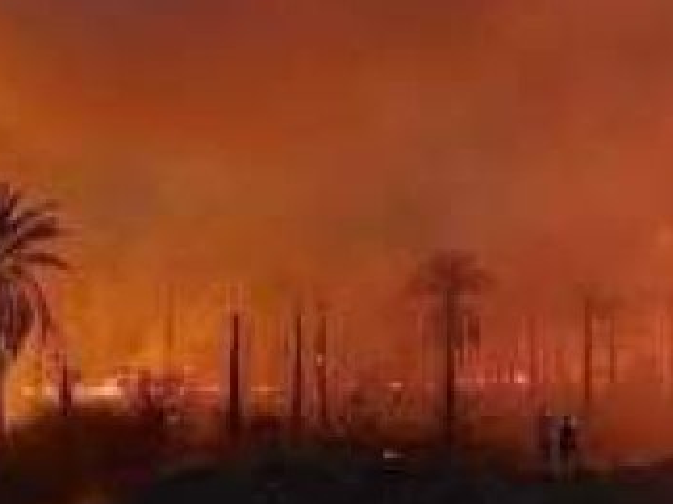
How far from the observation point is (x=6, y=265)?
254 ft

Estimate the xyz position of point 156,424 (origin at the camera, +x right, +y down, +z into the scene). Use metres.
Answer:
(-4.60, 4.42, 69.15)

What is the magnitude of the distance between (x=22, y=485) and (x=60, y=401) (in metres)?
18.1

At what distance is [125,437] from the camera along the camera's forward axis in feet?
224

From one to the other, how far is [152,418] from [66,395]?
19.3ft

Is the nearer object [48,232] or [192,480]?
[192,480]

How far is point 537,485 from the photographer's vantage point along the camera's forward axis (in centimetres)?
4603

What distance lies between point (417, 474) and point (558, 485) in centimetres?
277

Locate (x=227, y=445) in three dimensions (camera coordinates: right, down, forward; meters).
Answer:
(-3.03, 5.38, 74.92)

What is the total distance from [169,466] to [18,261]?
1775 centimetres

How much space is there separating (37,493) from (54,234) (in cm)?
1990

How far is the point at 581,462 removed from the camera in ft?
222

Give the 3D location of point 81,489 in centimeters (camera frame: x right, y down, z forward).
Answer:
(-573, 536, 6095)

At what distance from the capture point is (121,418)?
2841 inches

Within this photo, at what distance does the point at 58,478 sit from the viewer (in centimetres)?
6316

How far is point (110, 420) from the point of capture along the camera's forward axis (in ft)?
237

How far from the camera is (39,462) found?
66.6 metres

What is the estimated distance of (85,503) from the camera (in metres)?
54.8

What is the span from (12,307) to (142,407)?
6.65 m
